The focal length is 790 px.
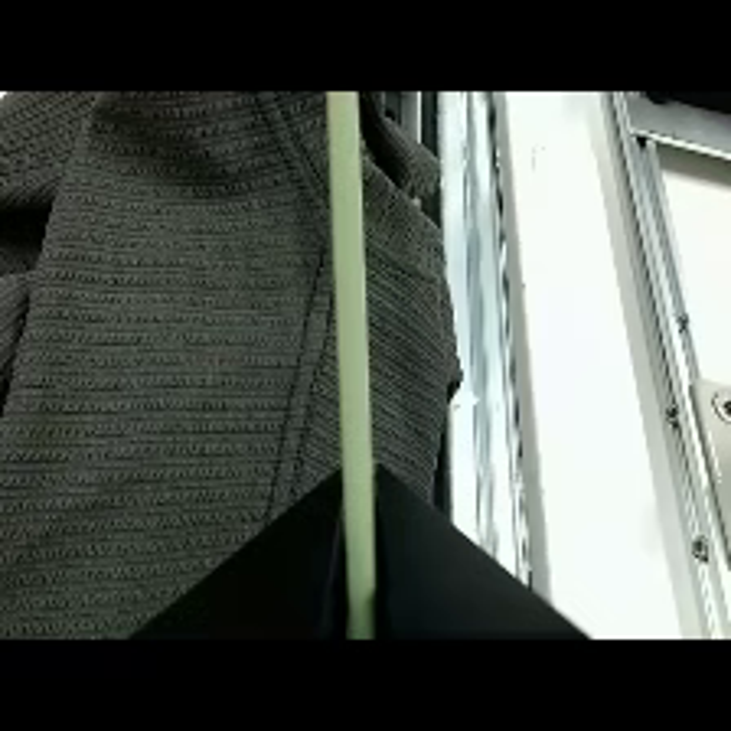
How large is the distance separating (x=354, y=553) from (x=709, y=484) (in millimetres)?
314

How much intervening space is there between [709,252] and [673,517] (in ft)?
0.549

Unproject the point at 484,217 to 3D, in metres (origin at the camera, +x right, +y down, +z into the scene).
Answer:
(0.075, -0.085, 0.411)

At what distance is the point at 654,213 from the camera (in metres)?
0.436

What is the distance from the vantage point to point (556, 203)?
1.407 ft

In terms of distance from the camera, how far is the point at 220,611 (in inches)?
2.66

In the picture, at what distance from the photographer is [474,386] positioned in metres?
0.358

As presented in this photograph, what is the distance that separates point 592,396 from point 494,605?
320 millimetres

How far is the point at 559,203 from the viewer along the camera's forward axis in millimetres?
430

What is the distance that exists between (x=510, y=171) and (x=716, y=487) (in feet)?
0.648

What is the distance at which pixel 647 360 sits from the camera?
38.9cm

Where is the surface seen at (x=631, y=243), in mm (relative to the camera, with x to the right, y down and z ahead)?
(157, -74, 425)

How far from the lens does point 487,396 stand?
0.357 m

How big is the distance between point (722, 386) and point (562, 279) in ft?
0.303

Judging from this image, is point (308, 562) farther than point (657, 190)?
No

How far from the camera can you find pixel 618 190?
1.462 ft

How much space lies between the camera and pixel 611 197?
1.451 ft

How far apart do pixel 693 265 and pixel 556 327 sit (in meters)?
0.101

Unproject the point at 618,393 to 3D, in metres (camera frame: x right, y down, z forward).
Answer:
(0.132, 0.007, 0.374)
